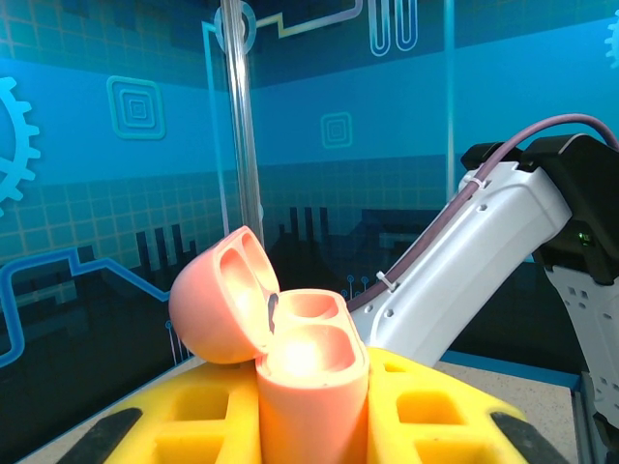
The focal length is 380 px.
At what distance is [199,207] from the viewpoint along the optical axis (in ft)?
2.863

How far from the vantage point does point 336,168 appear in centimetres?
86.2

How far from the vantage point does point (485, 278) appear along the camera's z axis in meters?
0.248

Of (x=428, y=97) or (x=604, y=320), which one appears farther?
(x=428, y=97)

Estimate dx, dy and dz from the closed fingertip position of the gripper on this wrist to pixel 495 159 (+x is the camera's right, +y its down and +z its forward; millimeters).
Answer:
(132, -85, 175)

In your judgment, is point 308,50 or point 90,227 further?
point 308,50

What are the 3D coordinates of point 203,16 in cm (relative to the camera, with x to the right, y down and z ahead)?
(-24.4, -49.5, 86.1)

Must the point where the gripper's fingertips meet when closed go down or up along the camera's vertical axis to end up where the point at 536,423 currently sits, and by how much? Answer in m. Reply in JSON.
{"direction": "down", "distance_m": 0.252}

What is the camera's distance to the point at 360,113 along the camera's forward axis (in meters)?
0.806

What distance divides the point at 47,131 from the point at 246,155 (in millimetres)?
443

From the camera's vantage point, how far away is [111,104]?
689 millimetres

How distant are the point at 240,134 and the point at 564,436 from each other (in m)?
0.865

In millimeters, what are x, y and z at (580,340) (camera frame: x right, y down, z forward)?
(248, 100, 340)

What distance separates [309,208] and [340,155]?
0.154m

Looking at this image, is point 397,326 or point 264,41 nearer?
point 397,326

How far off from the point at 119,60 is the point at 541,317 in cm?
92.4

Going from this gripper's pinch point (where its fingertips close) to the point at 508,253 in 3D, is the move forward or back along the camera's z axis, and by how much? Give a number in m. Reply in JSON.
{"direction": "forward", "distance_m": 0.156}

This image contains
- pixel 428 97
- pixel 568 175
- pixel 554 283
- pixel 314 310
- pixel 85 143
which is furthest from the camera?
pixel 428 97

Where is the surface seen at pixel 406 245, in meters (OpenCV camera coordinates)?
(0.209, 0.029, 0.808)

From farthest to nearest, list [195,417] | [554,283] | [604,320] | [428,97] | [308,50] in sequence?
[308,50] > [428,97] > [554,283] > [604,320] > [195,417]

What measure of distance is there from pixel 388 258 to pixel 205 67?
0.609m

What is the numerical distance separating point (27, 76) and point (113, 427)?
0.711 meters

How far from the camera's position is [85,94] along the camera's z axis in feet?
2.130

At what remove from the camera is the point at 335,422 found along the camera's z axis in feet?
0.205

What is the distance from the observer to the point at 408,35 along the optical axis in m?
0.722

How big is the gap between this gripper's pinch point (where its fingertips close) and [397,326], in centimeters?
15.2

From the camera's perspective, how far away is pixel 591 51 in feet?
1.931
